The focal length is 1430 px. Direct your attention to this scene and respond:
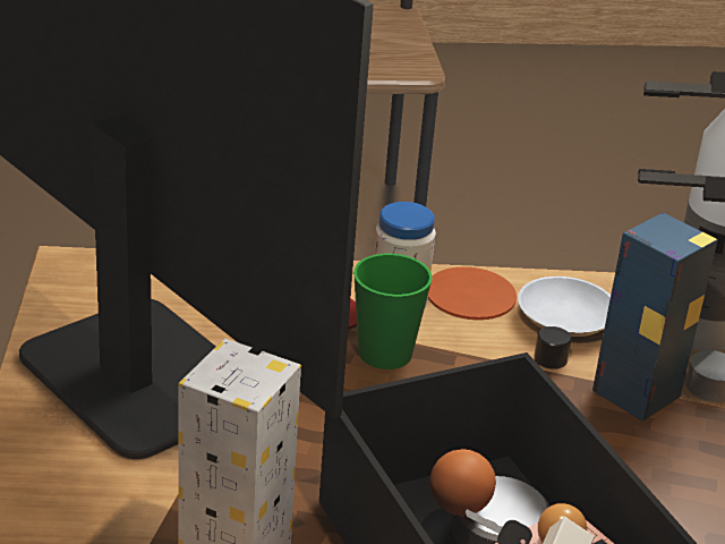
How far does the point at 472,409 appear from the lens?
1.309 meters

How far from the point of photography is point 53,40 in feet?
4.409

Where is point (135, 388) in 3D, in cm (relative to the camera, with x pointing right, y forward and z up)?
(-22.1, 139.5, -11.3)

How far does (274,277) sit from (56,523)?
299 mm

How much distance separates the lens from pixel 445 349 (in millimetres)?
1511

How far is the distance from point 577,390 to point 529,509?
24.4 cm

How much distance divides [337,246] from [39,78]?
0.448m

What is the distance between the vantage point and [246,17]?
1096 mm

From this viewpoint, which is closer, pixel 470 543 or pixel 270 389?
pixel 270 389

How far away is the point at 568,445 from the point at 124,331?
432 mm

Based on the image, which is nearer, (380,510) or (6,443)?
(380,510)

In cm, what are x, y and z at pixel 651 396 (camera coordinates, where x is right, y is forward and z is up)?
(28.7, 141.7, -12.3)

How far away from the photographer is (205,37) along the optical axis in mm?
1147

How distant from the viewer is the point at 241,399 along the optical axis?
3.561 ft

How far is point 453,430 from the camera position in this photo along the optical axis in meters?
1.313

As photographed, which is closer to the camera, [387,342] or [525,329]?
[387,342]

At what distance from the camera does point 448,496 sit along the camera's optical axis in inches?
47.55
